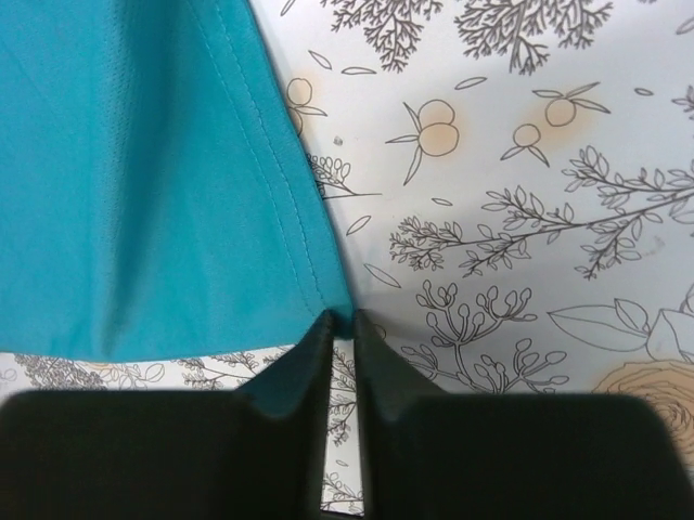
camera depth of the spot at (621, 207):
0.11 meters
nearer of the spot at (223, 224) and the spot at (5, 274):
the spot at (223, 224)
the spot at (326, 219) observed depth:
0.14 meters
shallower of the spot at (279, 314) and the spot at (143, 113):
the spot at (143, 113)
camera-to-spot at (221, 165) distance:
0.14 meters
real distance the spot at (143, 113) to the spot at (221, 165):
0.03 meters
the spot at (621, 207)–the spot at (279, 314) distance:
0.11 meters
